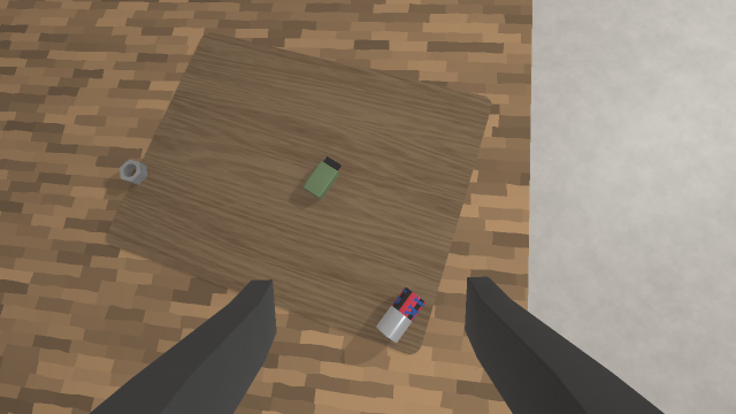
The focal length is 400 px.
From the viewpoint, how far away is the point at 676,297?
1176 mm

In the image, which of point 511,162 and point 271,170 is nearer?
point 511,162

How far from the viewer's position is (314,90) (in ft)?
1.651

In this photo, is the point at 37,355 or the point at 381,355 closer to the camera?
the point at 381,355

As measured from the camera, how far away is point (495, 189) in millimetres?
446

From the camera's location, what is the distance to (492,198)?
44.4 cm

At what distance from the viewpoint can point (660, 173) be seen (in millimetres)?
1272

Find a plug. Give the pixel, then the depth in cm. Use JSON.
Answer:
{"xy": [322, 177], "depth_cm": 45.8}

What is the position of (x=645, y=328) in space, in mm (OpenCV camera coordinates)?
(801, 350, 1165)

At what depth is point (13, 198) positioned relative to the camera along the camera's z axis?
516mm

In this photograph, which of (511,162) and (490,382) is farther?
(511,162)

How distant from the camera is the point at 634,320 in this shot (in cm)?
117.4

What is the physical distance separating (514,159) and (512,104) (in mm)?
68

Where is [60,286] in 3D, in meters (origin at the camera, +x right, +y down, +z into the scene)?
(-0.363, 0.094, 0.477)

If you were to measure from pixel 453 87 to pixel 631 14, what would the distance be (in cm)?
136.3

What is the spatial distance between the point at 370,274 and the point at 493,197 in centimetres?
15.9

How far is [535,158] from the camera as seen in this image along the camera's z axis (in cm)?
133.2

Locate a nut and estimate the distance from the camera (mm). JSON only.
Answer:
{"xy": [128, 170], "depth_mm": 498}

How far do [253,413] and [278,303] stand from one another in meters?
0.112

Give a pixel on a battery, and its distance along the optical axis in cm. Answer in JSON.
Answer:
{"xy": [400, 314], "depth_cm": 39.7}
